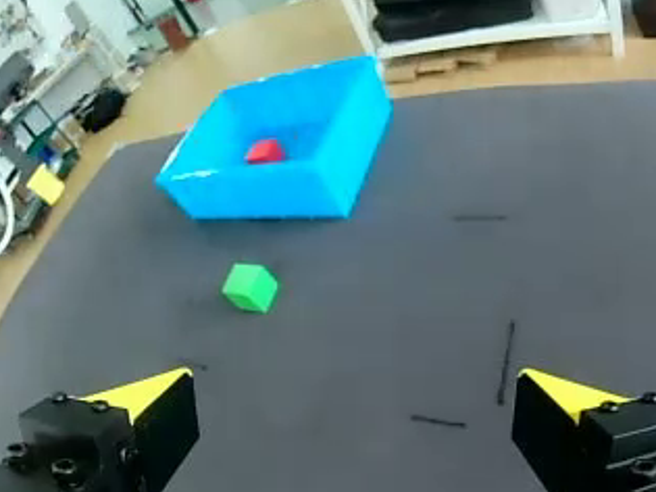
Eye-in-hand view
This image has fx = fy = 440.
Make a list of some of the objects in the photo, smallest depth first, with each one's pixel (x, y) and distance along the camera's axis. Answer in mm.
green cube: [246, 286]; 354 mm
blue plastic bin: [330, 119]; 515 mm
white metal shelf: [536, 28]; 1591 mm

